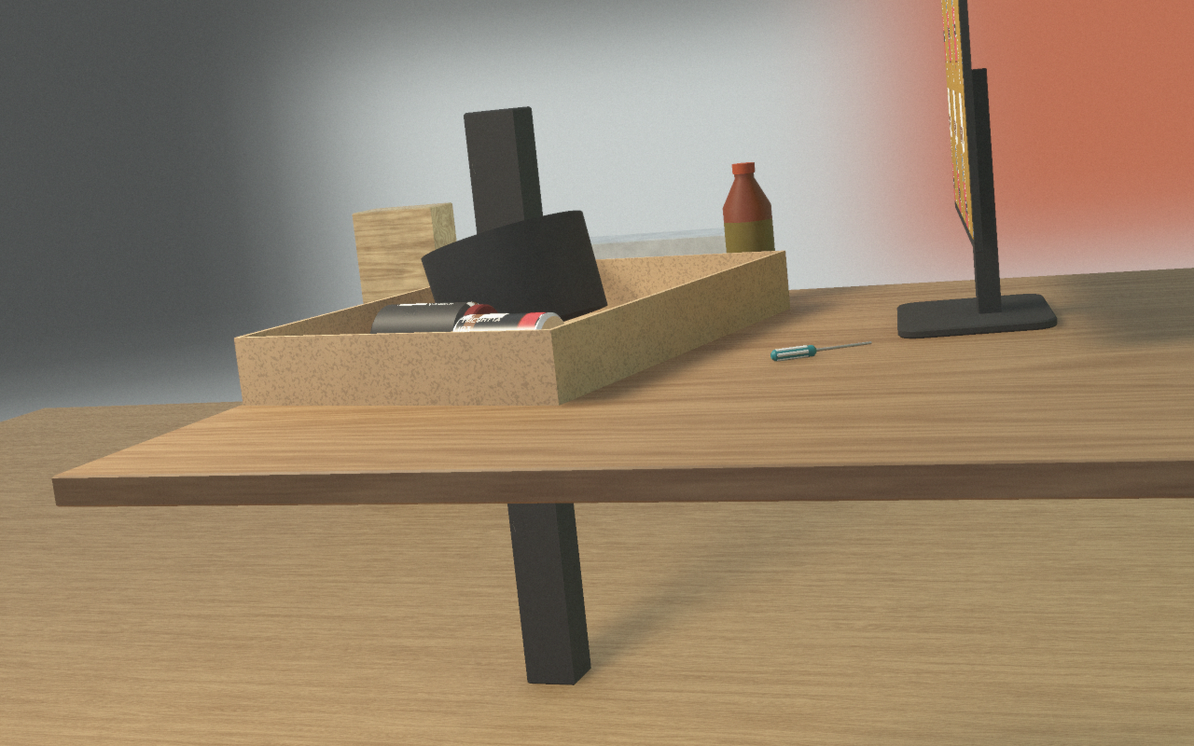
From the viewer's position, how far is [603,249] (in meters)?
5.086

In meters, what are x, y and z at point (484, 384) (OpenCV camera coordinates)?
(-0.112, 0.012, 1.685)

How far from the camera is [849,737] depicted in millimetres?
3089

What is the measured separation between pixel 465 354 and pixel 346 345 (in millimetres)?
148

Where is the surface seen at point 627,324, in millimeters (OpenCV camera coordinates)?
(32, -52, 1774)

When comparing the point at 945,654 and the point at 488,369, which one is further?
the point at 945,654

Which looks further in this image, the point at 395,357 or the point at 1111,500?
the point at 1111,500

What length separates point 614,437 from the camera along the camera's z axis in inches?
57.79

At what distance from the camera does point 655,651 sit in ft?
12.035

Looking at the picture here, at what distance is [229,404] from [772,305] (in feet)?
18.951

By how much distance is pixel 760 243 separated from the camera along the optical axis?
7.245 ft

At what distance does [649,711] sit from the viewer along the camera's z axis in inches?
130.72

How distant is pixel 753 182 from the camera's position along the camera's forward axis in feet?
7.260

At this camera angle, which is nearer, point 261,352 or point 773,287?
point 261,352

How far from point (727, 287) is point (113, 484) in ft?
2.556

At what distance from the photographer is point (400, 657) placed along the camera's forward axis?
149.63 inches

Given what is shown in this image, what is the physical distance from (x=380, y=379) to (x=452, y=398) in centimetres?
9.0
